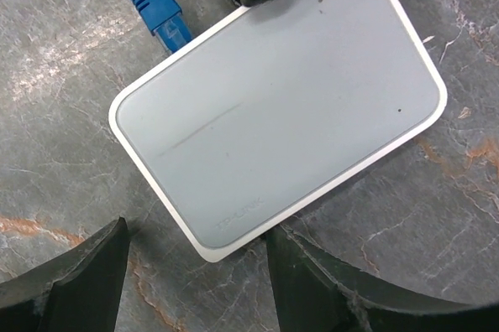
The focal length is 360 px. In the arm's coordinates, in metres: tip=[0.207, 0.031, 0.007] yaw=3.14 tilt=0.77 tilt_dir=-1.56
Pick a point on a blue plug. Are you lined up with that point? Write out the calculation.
Blue plug: at (158, 7)
Going straight down, the gripper lands at: (195, 225)
Gap right in the picture ≈ -0.012 m
Gap up in the picture ≈ 0.080 m
Picture right, in the arm's axes = (cos(yaw), sin(yaw)) = (cos(3.14), sin(3.14)) = (-1.000, 0.002)
Picture up, in the arm's axes = (-sin(yaw), cos(yaw)) = (-0.002, -1.000)
Move = gap right · picture right + gap up · picture up = -0.012 · (-1.000, 0.002) + 0.080 · (-0.002, -1.000) = (0.012, -0.080) m
Goal = tip + move = (0.207, 0.031) + (0.012, -0.080) = (0.219, -0.049) m
Distance to move = √(0.012² + (-0.080)²) = 0.081 m
Lined up (within 0.02 m)? 0.081 ≥ 0.02, so no
